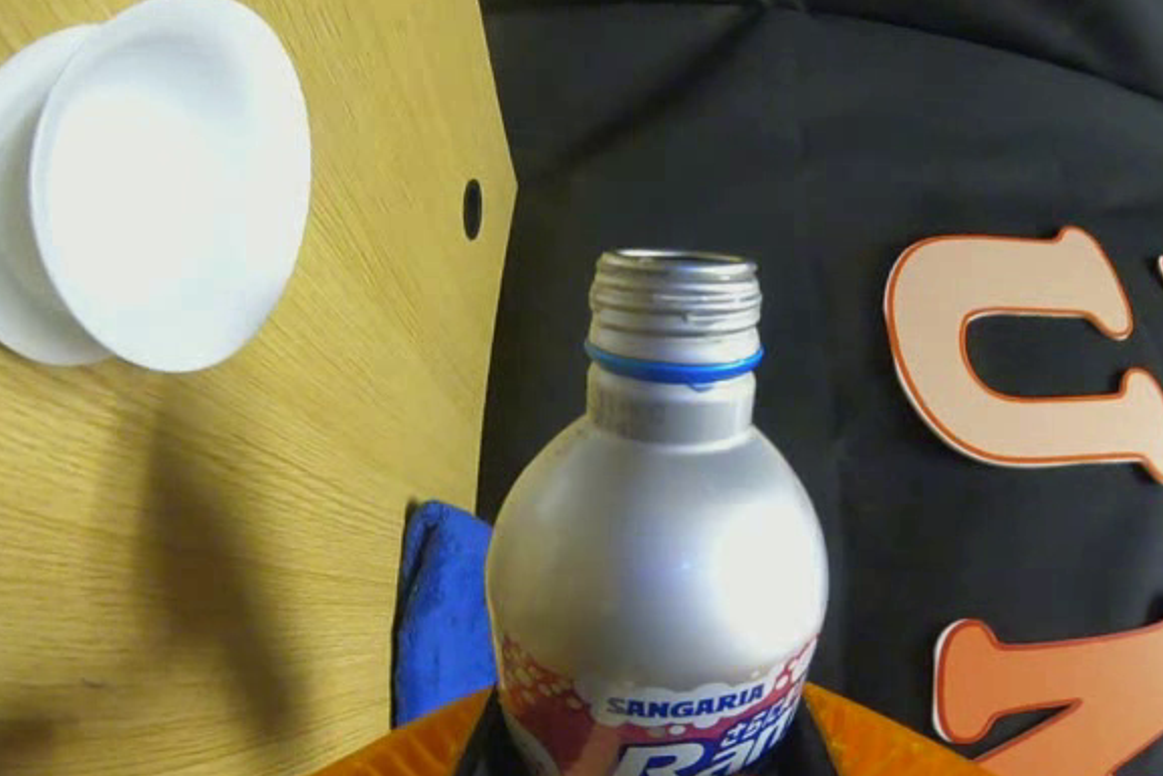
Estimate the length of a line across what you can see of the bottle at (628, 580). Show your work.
Real size ≈ 5.4 cm
Endpoints: (486, 580), (827, 580)
Size in pixels = 827 - 486 = 341 px
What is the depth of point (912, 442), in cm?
45.6
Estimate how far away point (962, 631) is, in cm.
38.3
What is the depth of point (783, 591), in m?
0.092
